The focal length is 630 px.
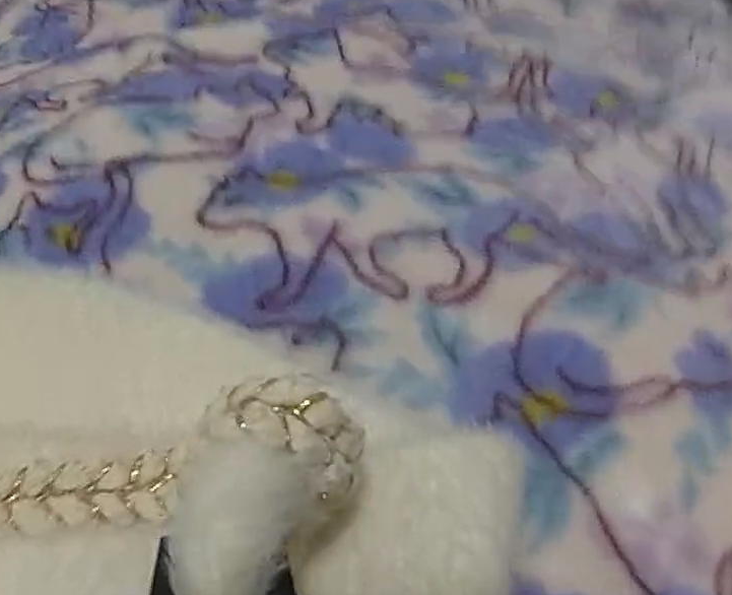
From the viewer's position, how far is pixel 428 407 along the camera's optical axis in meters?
0.18

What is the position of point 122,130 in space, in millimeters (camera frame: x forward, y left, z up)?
(265, 107, 80)

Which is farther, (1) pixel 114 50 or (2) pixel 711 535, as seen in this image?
(1) pixel 114 50

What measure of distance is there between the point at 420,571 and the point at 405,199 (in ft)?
0.49

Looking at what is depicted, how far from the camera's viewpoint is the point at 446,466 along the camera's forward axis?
138 millimetres

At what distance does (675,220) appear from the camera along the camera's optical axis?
0.24 metres

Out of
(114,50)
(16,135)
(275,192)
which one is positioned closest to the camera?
(275,192)

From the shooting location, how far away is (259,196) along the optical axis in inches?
9.30

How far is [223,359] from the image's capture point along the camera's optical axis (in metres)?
0.17

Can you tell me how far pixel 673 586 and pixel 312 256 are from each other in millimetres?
156

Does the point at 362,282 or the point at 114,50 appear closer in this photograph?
the point at 362,282

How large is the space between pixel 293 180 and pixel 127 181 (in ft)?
0.23

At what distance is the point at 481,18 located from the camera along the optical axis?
362mm

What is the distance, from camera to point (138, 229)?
0.22 metres

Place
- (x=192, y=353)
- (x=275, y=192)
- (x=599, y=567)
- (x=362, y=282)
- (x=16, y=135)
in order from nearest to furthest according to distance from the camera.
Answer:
(x=599, y=567)
(x=192, y=353)
(x=362, y=282)
(x=275, y=192)
(x=16, y=135)

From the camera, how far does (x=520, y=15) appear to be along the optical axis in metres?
0.37

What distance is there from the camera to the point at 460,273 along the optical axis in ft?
0.70

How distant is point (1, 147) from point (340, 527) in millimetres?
247

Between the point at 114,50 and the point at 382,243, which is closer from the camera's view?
the point at 382,243

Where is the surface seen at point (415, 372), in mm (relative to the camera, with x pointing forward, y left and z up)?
(187, -15, -22)

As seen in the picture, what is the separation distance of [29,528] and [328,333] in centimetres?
10.7

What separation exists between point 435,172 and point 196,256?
10.2cm

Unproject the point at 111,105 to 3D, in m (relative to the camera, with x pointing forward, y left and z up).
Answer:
(0.279, 0.120, 0.099)
